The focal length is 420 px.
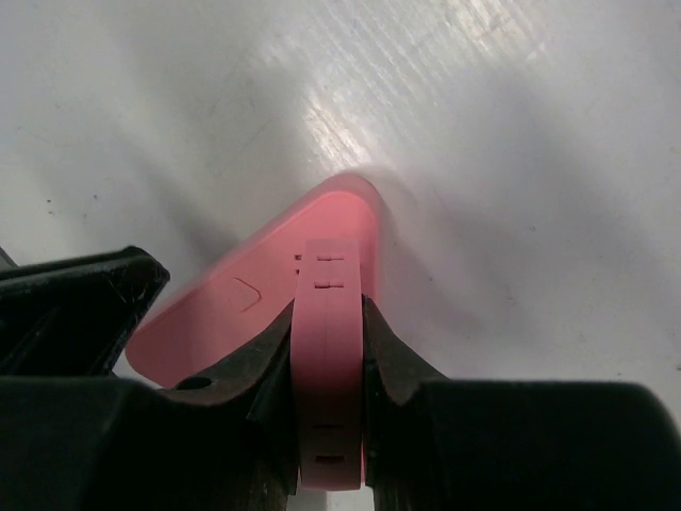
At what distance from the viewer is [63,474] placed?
0.030 meters

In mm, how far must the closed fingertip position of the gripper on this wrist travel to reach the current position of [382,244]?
53

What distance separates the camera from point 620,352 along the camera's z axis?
0.181 metres

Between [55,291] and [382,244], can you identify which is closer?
[55,291]

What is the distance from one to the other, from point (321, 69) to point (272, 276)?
0.285 ft

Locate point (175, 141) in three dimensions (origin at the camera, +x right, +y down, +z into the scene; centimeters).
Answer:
(-8.4, -5.4, 20.1)

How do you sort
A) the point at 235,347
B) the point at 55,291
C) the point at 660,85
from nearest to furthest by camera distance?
the point at 55,291 < the point at 660,85 < the point at 235,347

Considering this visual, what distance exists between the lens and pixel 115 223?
0.229m

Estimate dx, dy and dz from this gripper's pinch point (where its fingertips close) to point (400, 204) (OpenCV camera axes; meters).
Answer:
(0.028, -0.040, 0.034)

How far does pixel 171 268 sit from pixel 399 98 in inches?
5.96

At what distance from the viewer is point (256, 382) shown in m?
0.075

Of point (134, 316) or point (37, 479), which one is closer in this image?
point (37, 479)

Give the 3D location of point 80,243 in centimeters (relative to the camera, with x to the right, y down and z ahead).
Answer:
(-15.7, -0.6, 24.1)

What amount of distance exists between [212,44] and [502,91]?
123 mm

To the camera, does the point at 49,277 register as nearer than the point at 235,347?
Yes

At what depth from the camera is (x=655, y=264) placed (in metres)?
0.165

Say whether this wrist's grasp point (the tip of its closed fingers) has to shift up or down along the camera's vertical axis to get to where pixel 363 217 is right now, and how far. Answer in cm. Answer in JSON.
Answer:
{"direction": "up", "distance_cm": 3.2}

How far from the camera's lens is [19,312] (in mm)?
116

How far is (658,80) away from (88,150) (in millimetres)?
254

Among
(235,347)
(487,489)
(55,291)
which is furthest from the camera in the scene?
(235,347)

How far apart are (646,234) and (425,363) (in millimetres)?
129

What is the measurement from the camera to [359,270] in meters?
0.113

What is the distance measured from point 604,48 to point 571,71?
1.2cm

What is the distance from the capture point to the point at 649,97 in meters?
0.145

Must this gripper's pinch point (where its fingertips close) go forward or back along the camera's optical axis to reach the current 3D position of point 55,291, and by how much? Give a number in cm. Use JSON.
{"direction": "back", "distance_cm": 2.6}

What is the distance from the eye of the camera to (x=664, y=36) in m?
0.138

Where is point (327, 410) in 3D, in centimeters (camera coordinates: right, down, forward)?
(-0.2, 1.6, 4.2)
